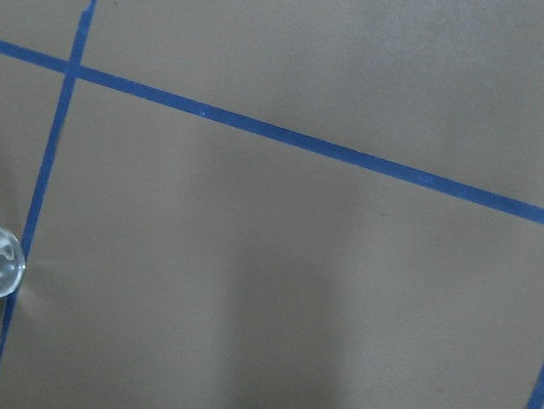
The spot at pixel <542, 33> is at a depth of 29.7 cm.
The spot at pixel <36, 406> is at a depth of 37.6 cm.
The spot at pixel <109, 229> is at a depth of 35.8 cm.
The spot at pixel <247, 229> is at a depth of 33.8 cm.
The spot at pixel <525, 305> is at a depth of 30.6 cm.
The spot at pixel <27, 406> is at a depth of 37.8 cm.
